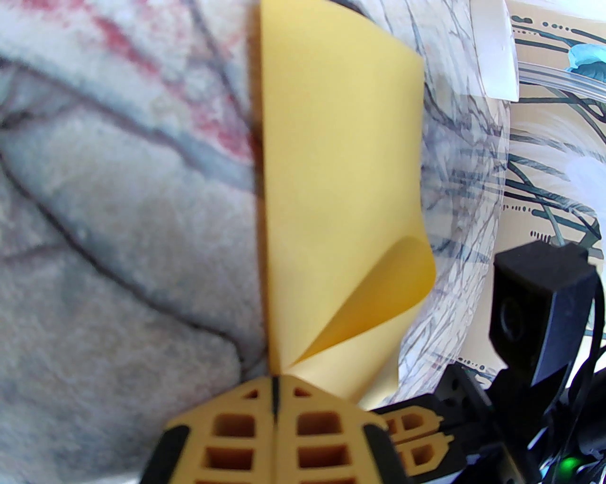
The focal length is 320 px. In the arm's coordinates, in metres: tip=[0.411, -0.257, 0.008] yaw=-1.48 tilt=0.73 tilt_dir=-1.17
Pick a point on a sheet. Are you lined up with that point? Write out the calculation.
Sheet: pixel (340, 166)
Going straight down, the gripper lands at: (257, 378)
Gap right in the image ≈ 0.025 m
Gap up in the image ≈ 0.064 m
Image right, in the arm's axes = (cos(yaw), sin(yaw)) = (cos(-1.48), sin(-1.48)) = (0.091, -0.996)
Image up, in the arm's axes = (-sin(yaw), cos(yaw)) = (0.996, 0.091)
Move = gap right × image right + gap up × image up = 0.025 × (0.091, -0.996) + 0.064 × (0.996, 0.091) = (0.066, -0.019) m
Goal = tip + move = (0.411, -0.257) + (0.066, -0.019) = (0.477, -0.276) m
Length of the move = √(0.066² + (-0.019)²) = 0.069 m
Lined up (within 0.02 m)? 0.069 ≥ 0.02, so no
